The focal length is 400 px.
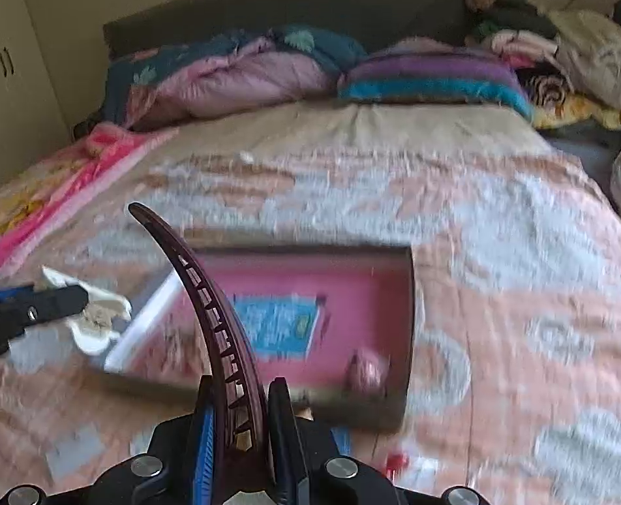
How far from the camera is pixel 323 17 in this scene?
1.838 meters

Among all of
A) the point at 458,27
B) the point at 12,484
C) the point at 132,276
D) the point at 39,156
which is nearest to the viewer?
the point at 12,484

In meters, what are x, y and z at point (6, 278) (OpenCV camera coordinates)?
(-0.583, 0.039, 0.613)

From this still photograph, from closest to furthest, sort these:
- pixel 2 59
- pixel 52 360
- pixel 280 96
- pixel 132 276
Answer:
1. pixel 52 360
2. pixel 132 276
3. pixel 280 96
4. pixel 2 59

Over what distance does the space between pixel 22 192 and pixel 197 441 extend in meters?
1.413

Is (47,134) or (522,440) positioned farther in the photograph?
(47,134)

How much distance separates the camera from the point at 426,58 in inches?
46.07

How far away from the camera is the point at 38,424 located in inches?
12.63

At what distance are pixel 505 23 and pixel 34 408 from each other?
199.4cm

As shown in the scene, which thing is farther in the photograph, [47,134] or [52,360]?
[47,134]

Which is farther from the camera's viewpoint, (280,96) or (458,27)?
(458,27)

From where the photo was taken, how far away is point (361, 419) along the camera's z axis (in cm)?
29.0

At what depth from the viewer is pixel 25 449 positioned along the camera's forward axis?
29.4 cm

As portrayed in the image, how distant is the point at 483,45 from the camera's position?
143.0cm

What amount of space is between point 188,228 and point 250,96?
91.1cm

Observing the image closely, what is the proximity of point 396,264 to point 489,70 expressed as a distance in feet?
3.354

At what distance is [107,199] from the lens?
86.0 cm

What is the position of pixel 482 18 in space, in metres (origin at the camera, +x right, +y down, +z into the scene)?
(0.843, -1.090, 1.515)

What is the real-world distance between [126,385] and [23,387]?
16.4 centimetres

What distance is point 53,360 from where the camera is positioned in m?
0.401

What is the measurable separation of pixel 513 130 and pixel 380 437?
0.906 m

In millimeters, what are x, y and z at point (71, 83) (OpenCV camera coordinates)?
(-1705, -1324, 2407)

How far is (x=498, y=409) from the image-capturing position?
0.969ft
